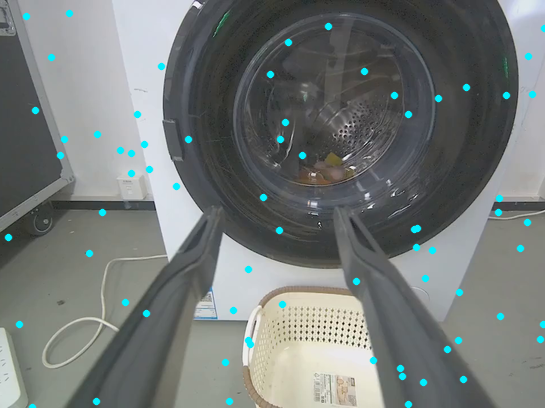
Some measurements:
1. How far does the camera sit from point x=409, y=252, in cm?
53.7 cm.
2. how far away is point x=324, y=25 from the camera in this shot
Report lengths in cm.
36.4 cm.
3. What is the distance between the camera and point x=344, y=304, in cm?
57.8 cm.
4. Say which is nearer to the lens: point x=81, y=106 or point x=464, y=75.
Point x=464, y=75.
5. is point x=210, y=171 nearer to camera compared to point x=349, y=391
Yes.
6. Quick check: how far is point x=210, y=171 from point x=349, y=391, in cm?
49.8 cm.
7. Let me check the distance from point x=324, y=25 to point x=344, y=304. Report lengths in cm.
50.6 cm.
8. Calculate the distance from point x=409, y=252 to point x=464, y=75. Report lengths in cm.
32.8 cm.
